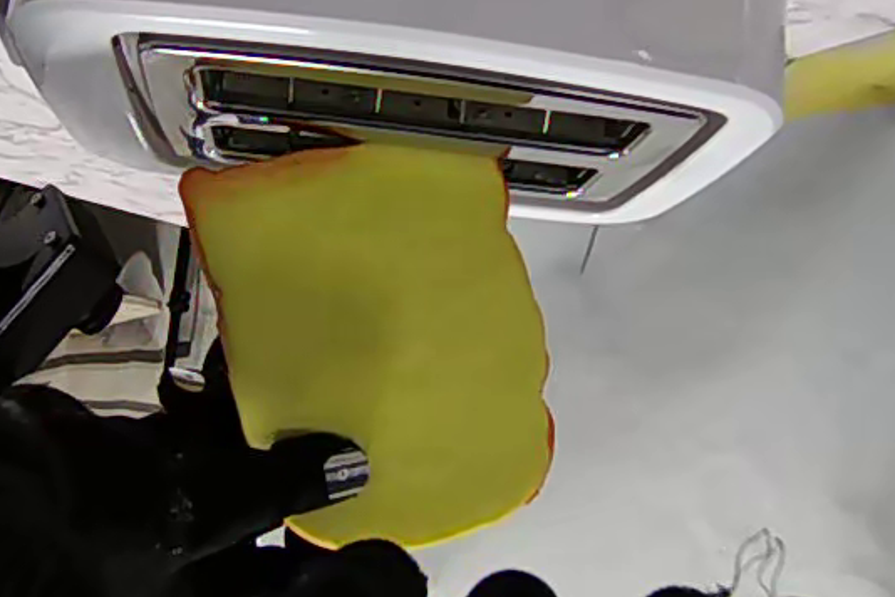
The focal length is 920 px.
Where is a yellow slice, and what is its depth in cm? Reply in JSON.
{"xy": [367, 272], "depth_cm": 29.1}
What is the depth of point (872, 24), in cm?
51.6
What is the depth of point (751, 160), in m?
0.843
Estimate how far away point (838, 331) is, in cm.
77.6
